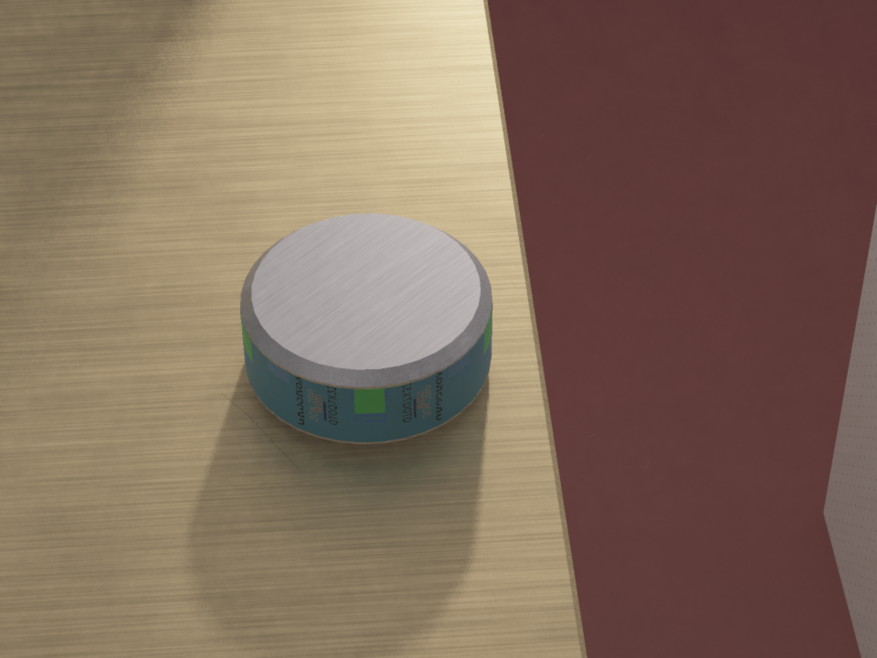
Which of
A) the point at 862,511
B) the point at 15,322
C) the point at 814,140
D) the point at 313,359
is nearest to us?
the point at 313,359

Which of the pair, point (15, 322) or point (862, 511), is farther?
point (862, 511)

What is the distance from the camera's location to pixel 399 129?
87.5 centimetres

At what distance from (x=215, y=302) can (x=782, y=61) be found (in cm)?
153.5

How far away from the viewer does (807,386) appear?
1.929 m

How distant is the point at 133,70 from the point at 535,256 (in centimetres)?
116.7

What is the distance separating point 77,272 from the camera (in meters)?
0.816

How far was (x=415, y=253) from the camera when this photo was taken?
0.770 meters

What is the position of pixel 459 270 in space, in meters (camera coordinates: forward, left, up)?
(0.764, -0.007, 0.020)

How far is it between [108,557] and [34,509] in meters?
0.033

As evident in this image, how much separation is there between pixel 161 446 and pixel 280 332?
5.7 centimetres

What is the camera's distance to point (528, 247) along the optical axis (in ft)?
6.752

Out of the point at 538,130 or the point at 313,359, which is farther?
the point at 538,130

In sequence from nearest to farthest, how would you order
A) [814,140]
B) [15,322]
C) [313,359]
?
[313,359]
[15,322]
[814,140]

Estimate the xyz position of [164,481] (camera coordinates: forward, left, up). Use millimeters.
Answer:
(743, 90, -50)

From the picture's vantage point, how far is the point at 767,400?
6.287 feet

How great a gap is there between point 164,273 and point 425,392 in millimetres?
128

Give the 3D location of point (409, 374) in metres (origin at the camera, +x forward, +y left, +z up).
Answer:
(0.732, 0.009, -0.015)

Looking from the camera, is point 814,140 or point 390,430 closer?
point 390,430

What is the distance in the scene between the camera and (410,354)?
735mm

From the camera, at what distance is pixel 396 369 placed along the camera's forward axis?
28.79 inches

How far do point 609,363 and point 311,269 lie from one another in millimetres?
1201

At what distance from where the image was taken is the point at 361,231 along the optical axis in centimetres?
77.9
